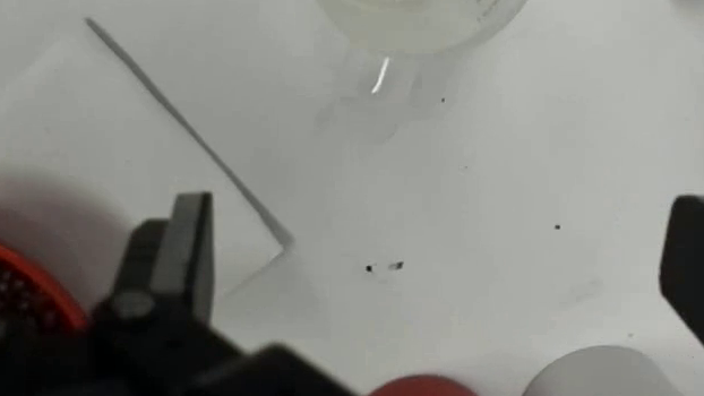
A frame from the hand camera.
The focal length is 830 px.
viewer distance to point <583, 361> = 17.2 in.
Euclidean point <577, 5>–point <328, 74> = 4.5 in.
closer: point <571, 204> or point <9, 264> = Point <9, 264>.
